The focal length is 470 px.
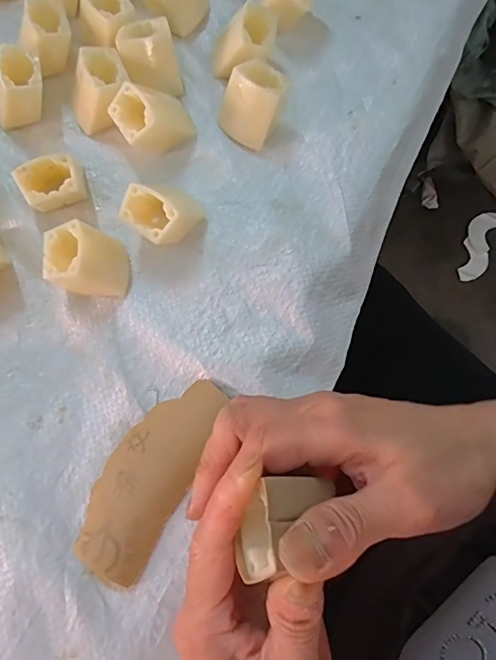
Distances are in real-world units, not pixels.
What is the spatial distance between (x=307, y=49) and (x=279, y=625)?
13.95 inches

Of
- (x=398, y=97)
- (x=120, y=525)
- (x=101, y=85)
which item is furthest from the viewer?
(x=398, y=97)

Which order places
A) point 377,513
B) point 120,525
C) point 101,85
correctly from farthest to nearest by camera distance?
point 101,85
point 120,525
point 377,513

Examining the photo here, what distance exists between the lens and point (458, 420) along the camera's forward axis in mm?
190

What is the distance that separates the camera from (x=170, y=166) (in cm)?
31.6

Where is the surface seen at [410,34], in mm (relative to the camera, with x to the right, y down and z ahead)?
(119, -217, 342)

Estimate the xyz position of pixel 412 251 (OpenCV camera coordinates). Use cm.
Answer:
(37.3, -17.9, 105.6)

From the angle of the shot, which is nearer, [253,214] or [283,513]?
[283,513]

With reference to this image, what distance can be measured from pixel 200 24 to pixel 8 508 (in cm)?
35.4

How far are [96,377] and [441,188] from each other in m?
1.027

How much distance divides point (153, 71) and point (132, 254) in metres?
0.129

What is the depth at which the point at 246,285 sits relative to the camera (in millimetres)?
296

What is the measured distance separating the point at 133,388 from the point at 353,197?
0.617 ft

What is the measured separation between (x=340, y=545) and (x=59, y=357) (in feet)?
0.661

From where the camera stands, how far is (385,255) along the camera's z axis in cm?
104.1

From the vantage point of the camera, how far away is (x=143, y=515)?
0.830 ft

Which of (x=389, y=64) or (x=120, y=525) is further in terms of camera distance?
(x=389, y=64)

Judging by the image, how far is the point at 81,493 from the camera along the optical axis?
265 mm

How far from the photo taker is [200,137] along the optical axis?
319 mm

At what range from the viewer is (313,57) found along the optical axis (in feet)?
1.109

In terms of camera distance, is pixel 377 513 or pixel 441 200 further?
pixel 441 200

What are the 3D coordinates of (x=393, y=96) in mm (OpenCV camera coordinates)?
(103, -166, 331)

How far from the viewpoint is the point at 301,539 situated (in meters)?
0.156
